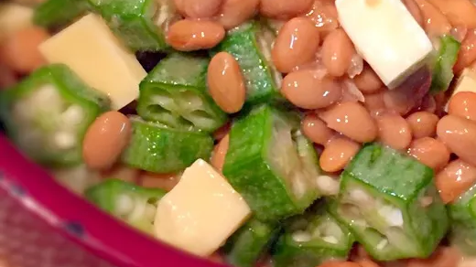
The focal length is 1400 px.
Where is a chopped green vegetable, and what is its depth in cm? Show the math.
Location: (391, 204)
Opposite edges: (354, 157), (429, 255)
Span in the image = √((429 - 354)² + (255 - 157)²) = 123 px
True span ≈ 1.8 cm
Distance = focal length · true span / span in the image = 1400 · 1.8 / 123 = 20.5 cm
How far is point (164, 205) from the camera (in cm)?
19.9
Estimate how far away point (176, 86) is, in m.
0.207
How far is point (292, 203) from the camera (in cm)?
20.3
